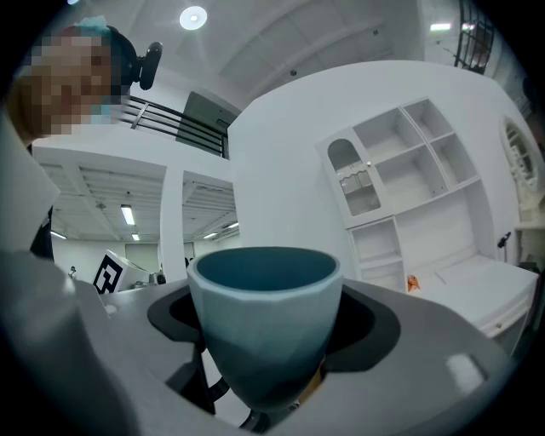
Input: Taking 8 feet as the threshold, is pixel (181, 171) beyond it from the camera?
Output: no
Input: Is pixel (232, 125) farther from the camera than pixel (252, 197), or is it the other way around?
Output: pixel (232, 125)
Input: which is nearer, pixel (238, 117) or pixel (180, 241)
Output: pixel (180, 241)
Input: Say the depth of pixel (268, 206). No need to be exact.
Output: ~5 feet
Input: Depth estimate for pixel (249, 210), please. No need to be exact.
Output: ~5 feet
